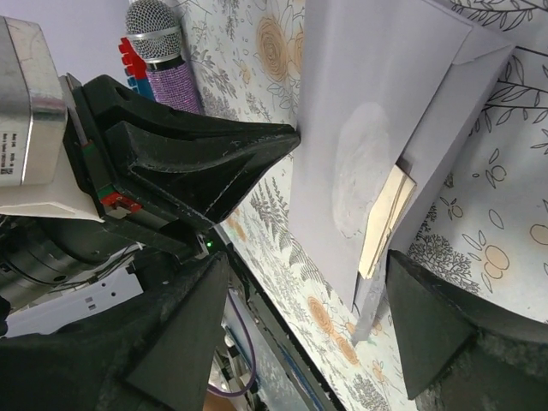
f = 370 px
Which one is more in the foreground, the point at [265, 108] or the point at [271, 189]?
(A) the point at [271, 189] (B) the point at [265, 108]
(B) the point at [265, 108]
Depth estimate for the point at [247, 32], please.
(A) 259 millimetres (B) 151 millimetres
(A) 259 millimetres
Is it the point at [442, 342] or the point at [0, 187] that's closer to the camera?
(A) the point at [442, 342] (B) the point at [0, 187]
(A) the point at [442, 342]
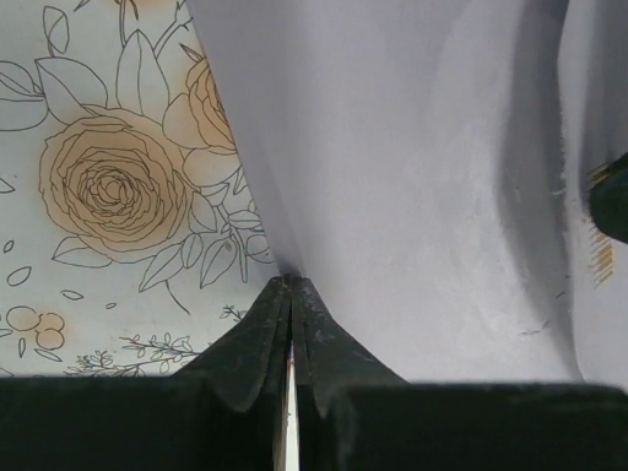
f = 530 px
Which one is more in the foreground, the point at [362, 277] or the point at [611, 232]?
(A) the point at [362, 277] (B) the point at [611, 232]
(B) the point at [611, 232]
Depth estimate for the point at [604, 6], please.
(A) 124 millimetres (B) 63 millimetres
(A) 124 millimetres
Is it the point at [507, 139] or the point at [616, 324] that's closer to the camera?
(A) the point at [507, 139] (B) the point at [616, 324]
(A) the point at [507, 139]
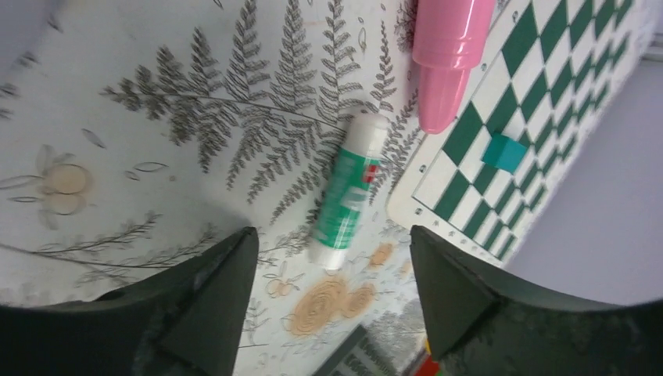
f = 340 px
Which one is more in the foreground, the point at [112, 287] or the point at [5, 240]?
(A) the point at [112, 287] (B) the point at [5, 240]
(B) the point at [5, 240]
Depth estimate for the point at [623, 292], please.
(A) 424 millimetres (B) 265 millimetres
(A) 424 millimetres
Is it the point at [184, 119] or the point at [169, 356] that's closer to the camera?
(A) the point at [169, 356] (B) the point at [184, 119]
(A) the point at [169, 356]
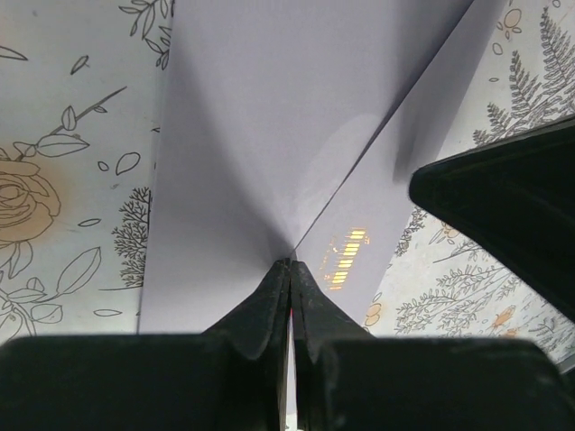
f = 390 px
Which one is more in the foreground, the point at [205, 234] or the point at [404, 226]?
(A) the point at [404, 226] (B) the point at [205, 234]
(B) the point at [205, 234]
Depth estimate for the point at [467, 153], please.
(A) 128 millimetres (B) 61 millimetres (C) 270 millimetres
(A) 128 millimetres
Is it the point at [465, 219] or the point at [123, 121] that's closer to the camera?
(A) the point at [123, 121] (B) the point at [465, 219]
(A) the point at [123, 121]
